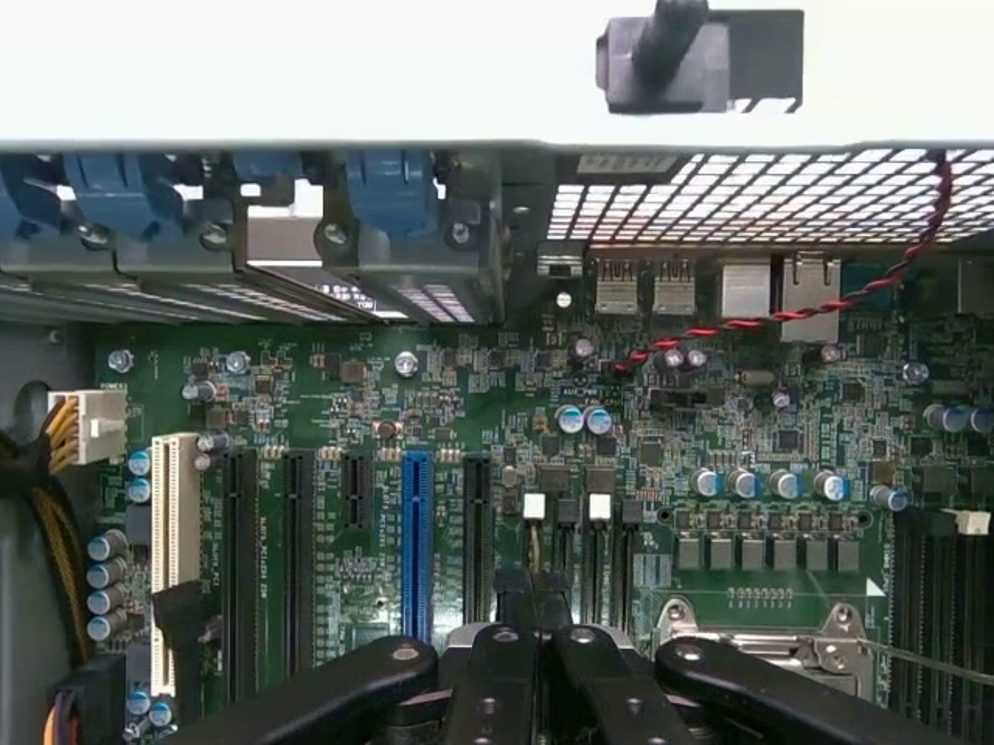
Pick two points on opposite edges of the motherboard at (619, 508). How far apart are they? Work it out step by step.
Real span ≈ 30.1 cm
Opposite edges: (101, 524), (982, 498)
Apparent span = √((982 − 101)² + (524 − 498)²) = 881 px
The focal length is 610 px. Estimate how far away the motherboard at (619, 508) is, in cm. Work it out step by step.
Depth = focal length × real span / apparent span = 610 × 30.1 / 881 = 20.8 cm
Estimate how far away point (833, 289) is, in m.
0.176
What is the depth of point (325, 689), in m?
0.083
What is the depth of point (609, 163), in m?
0.072
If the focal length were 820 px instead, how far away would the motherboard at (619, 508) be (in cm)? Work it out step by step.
Depth = focal length × real span / apparent span = 820 × 30.1 / 881 = 28.0 cm
